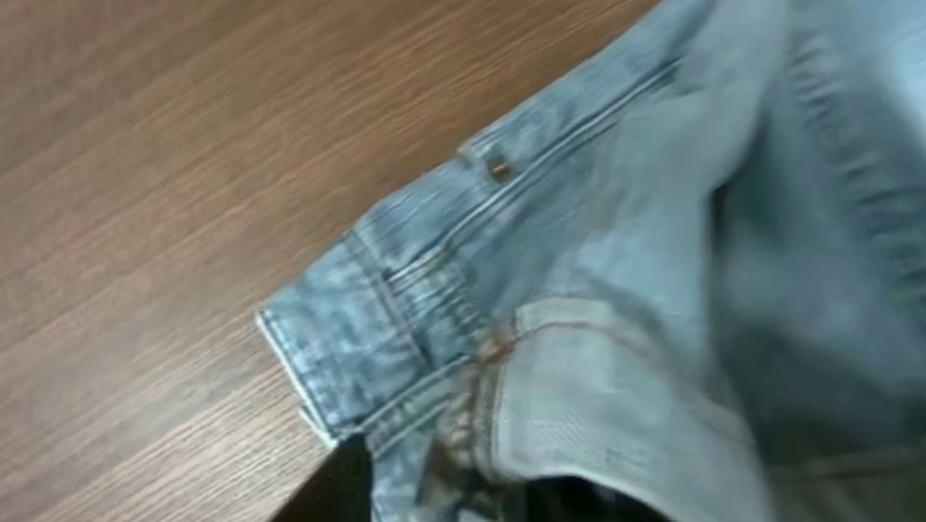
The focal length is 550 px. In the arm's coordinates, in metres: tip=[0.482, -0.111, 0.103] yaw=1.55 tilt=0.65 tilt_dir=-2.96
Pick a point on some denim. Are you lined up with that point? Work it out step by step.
Denim: at (726, 226)
Where the gripper would land, going straight down: (493, 411)
Error right in the picture: about 0.076 m
Error up in the picture: about 0.061 m
Picture right, in the arm's axes = (cos(yaw), sin(yaw)) = (cos(1.55), sin(1.55)) = (0.021, 1.000)
Picture up, in the arm's axes = (-sin(yaw), cos(yaw)) = (-1.000, 0.021)
Move = error right * picture right + error up * picture up = 0.076 * (0.021, 1.000) + 0.061 * (-1.000, 0.021) = (-0.059, 0.077) m
Goal = tip + move = (0.482, -0.111) + (-0.059, 0.077) = (0.423, -0.034) m
Length of the move = sqrt((-0.059)^2 + 0.077^2) = 0.097 m
Lined up (within 0.02 m)? 0.097 >= 0.02, so no
